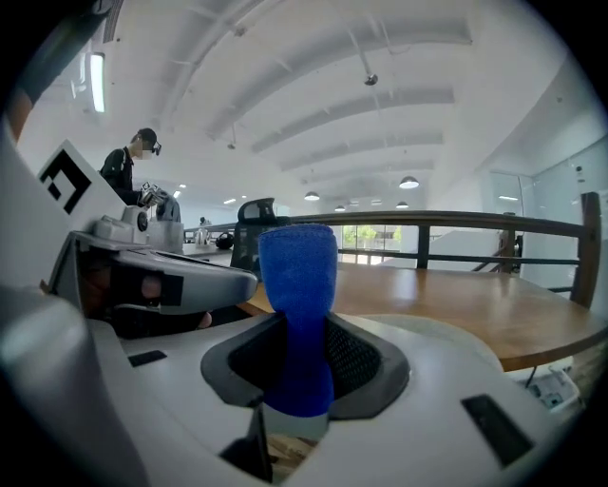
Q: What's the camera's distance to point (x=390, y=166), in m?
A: By my estimate, point (x=390, y=166) is 4.26 m from the camera.
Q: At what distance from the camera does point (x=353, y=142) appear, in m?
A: The estimated depth of point (x=353, y=142) from the camera is 3.62 m.
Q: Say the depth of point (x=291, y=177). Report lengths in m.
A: From where the picture was taken, point (x=291, y=177) is about 5.73 m away.
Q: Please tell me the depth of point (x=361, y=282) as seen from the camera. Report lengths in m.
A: The distance between the camera and point (x=361, y=282) comes out to 0.44 m.
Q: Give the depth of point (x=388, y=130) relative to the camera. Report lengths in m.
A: Seen from the camera, point (x=388, y=130) lies at a depth of 2.88 m.
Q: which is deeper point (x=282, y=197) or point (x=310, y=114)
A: Looking at point (x=282, y=197) and point (x=310, y=114), the one further back is point (x=282, y=197).
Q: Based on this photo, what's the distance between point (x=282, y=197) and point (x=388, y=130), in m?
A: The estimated distance from point (x=388, y=130) to point (x=282, y=197) is 4.73 m.
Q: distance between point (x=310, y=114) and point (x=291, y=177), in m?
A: Between point (x=310, y=114) and point (x=291, y=177), the distance is 3.06 m.
